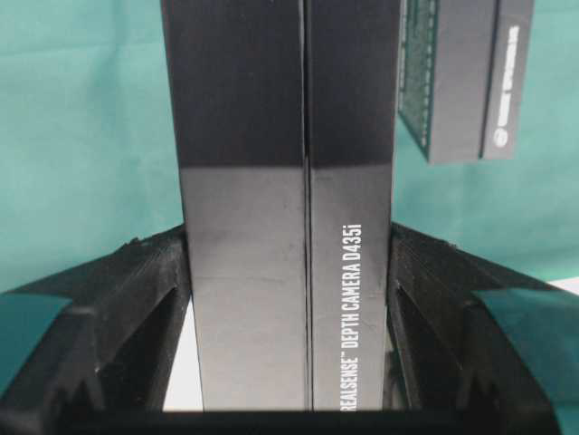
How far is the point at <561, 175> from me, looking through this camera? It's 47.7 centimetres away.
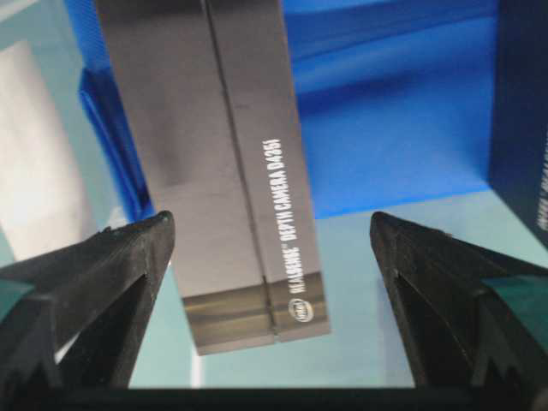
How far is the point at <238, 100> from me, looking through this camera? It's 16.5 centimetres away.
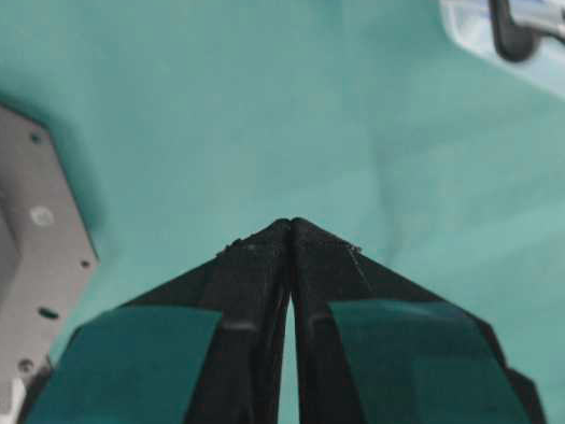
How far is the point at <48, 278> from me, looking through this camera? It's 41.0 centimetres away.
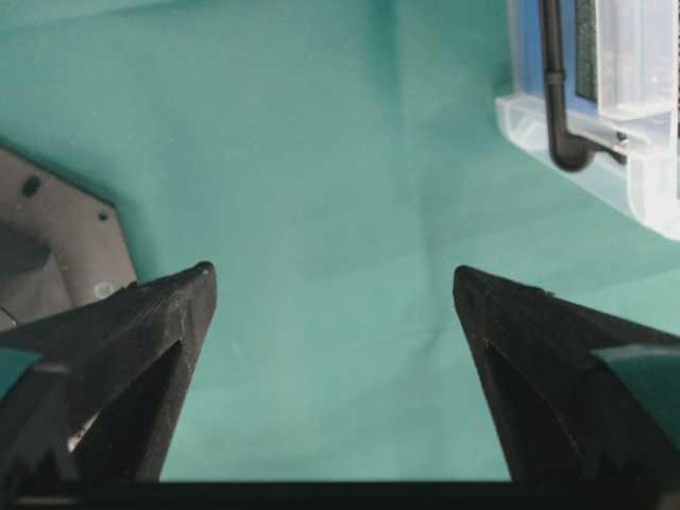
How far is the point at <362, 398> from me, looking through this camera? It's 48.8 centimetres away.
